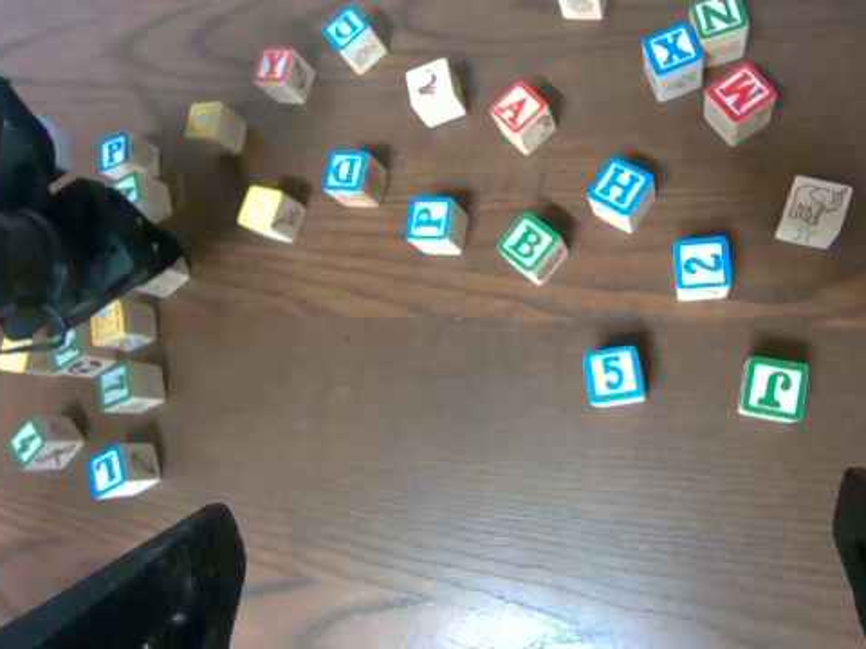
Q1. To grab the pale picture cube @ x=818, y=204, do I steer left or right?
A1. right

Q2. i need the depth for the yellow cube @ x=273, y=213
I need it in inches. Leave out the unit.
A2. 16.5

Q3. How much farther forward along the tool axis is the pale picture cube @ x=818, y=204 than the fingertips? I need it in inches. Leave out the unit.
A3. 9.8

